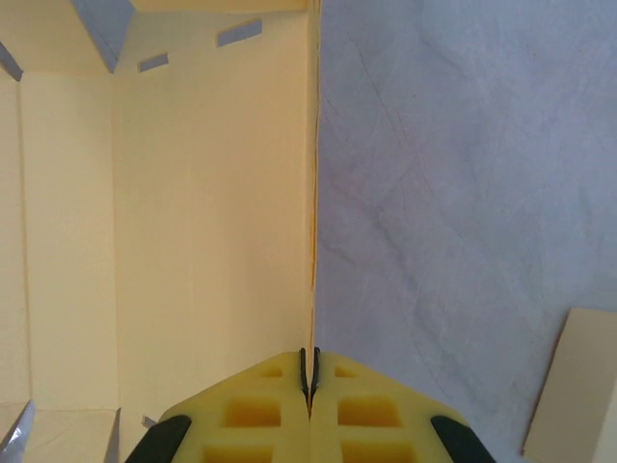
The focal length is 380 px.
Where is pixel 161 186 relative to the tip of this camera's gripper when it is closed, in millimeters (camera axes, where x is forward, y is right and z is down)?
(59, -59, -54)

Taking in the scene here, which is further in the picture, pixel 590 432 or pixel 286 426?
pixel 590 432

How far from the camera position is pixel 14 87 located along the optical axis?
160 mm

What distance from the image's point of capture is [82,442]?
0.162 m

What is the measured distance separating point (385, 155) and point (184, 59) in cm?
12.6

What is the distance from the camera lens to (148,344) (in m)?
0.160

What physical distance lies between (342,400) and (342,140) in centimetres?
16.8

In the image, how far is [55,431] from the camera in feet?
0.535

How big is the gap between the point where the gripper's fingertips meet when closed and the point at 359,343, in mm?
129

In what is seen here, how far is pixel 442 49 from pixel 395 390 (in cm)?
23.0

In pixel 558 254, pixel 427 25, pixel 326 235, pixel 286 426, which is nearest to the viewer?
pixel 286 426

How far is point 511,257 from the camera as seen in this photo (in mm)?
248

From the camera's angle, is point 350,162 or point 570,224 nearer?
point 350,162

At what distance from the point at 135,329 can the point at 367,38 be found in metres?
0.200

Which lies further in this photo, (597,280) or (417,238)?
(597,280)

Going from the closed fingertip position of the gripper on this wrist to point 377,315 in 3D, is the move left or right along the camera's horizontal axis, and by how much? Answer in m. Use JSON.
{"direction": "right", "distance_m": 0.041}

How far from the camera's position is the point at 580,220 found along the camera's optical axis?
0.874 feet

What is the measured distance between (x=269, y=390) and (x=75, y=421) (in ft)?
0.475

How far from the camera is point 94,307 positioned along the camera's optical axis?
16.8cm

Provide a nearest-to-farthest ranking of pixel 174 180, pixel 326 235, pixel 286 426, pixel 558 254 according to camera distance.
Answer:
pixel 286 426 → pixel 174 180 → pixel 326 235 → pixel 558 254

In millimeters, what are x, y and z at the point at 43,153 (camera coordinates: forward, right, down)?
(162, -112, -34)

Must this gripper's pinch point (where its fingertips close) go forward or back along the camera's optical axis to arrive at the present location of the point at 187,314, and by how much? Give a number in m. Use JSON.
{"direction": "forward", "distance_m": 0.053}

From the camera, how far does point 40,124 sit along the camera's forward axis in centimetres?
16.2

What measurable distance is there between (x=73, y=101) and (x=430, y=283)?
208mm

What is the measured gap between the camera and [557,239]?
0.852 feet

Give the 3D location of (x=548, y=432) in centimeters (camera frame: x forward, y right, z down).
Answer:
(23.4, 15.3, 12.5)

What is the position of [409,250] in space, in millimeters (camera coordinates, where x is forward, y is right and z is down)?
(226, 63, 10)
